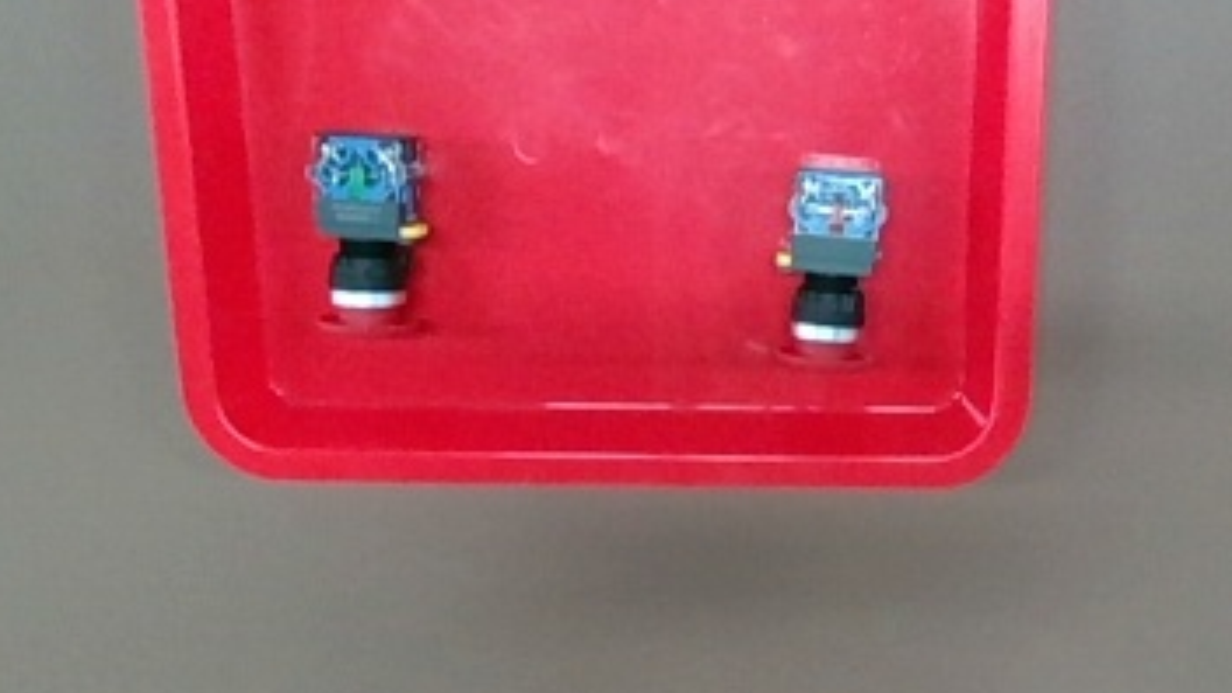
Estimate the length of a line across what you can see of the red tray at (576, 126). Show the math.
Actual size ≈ 32.8 cm
Edges: (155, 121), (1041, 132)
Apparent size = √((1041 - 155)² + (132 - 121)²) = 886 px
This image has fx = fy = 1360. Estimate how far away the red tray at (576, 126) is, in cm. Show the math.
Distance from the camera = focal length × actual size / apparent size = 1360 × 32.8 / 886 = 50.3 cm
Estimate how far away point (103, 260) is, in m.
0.541
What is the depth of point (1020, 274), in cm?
51.9
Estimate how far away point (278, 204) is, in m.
0.534
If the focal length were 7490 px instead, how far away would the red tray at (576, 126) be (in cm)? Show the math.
Distance from the camera = focal length × actual size / apparent size = 7490 × 32.8 / 886 = 277.3 cm
